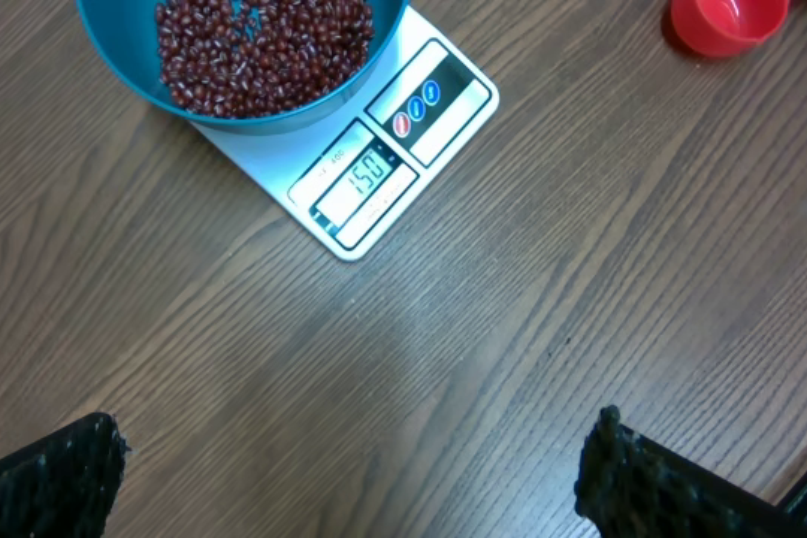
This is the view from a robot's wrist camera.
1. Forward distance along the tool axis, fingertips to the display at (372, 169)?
I'd say 0.24 m.
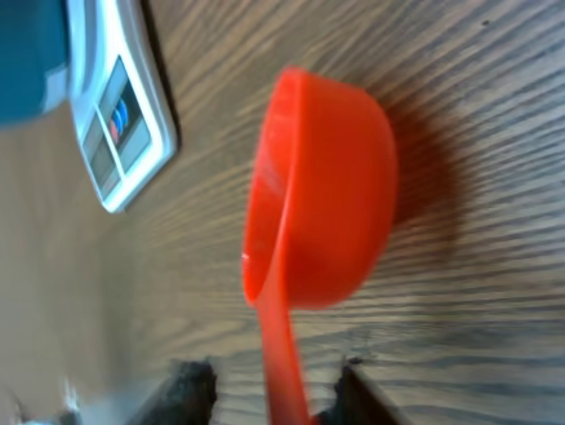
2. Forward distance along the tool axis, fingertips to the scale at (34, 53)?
I'd say 0.19 m.
